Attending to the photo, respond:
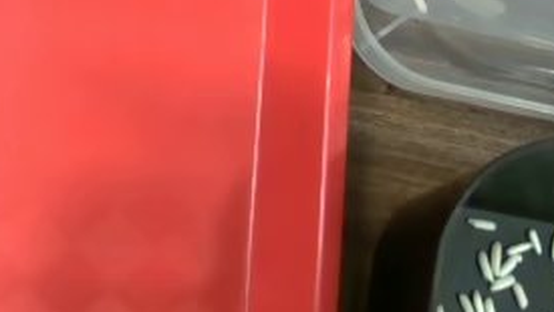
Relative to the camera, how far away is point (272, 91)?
0.148 m

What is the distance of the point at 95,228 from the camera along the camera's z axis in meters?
0.136

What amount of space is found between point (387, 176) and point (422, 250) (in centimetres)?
3.7

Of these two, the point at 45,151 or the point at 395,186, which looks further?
the point at 395,186

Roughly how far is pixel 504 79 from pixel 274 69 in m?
0.058

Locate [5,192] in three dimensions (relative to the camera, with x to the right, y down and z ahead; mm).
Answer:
(-57, 8, 132)

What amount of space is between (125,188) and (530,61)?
0.103m

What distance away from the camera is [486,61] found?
0.165 metres

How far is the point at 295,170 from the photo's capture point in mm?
140

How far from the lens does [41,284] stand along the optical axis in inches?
5.20

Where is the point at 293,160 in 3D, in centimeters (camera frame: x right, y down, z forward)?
(0.3, 0.1, 14.0)

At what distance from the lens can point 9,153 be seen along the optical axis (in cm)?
13.3

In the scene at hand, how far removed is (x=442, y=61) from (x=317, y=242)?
0.058m

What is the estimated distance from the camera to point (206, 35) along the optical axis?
5.81 inches

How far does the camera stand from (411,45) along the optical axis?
0.159m

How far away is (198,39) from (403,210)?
0.198 ft

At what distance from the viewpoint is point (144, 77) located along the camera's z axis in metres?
0.142

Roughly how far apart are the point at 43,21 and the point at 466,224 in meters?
0.107

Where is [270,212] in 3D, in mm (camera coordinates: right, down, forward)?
(-2, 12, 143)

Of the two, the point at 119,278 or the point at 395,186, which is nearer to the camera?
the point at 119,278
